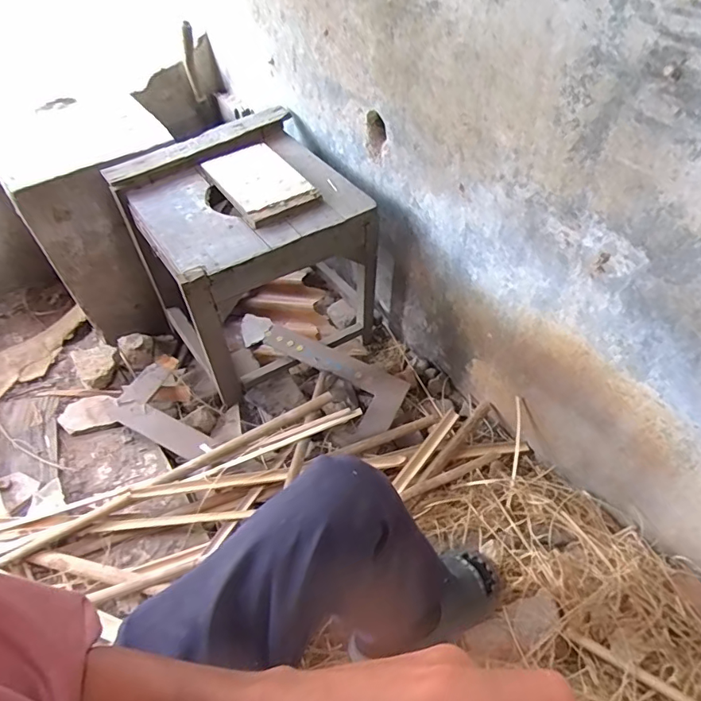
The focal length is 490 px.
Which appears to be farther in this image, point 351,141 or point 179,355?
point 179,355

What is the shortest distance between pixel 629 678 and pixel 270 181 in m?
1.06

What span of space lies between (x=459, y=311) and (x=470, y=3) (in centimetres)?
53.4

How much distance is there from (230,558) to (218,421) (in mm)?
698

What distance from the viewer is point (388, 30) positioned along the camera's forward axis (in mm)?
818

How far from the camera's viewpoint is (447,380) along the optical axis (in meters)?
1.17

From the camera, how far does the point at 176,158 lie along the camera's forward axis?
1059 millimetres

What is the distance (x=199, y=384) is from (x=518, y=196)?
803 millimetres

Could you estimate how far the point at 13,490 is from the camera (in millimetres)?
1031

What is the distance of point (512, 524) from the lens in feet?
3.06

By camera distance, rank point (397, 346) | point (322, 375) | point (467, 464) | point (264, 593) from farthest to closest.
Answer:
point (397, 346) → point (322, 375) → point (467, 464) → point (264, 593)

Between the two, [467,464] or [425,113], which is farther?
[467,464]

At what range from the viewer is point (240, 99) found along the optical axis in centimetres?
133.1

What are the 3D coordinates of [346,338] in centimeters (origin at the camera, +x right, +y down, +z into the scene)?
(-1.1, -3.1, 123.4)

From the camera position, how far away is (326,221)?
3.151ft

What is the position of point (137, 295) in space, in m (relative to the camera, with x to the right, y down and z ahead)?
(-0.549, -0.143, 1.277)

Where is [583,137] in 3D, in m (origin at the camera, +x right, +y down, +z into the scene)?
(0.297, -0.270, 0.629)

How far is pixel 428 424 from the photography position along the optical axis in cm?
108.7

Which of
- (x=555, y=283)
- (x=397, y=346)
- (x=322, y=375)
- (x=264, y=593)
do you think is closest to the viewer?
(x=264, y=593)

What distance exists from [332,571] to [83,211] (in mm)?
959

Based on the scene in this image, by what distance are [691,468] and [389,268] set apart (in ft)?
2.36

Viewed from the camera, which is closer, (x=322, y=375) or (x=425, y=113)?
(x=425, y=113)

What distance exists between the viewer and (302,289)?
4.524 ft
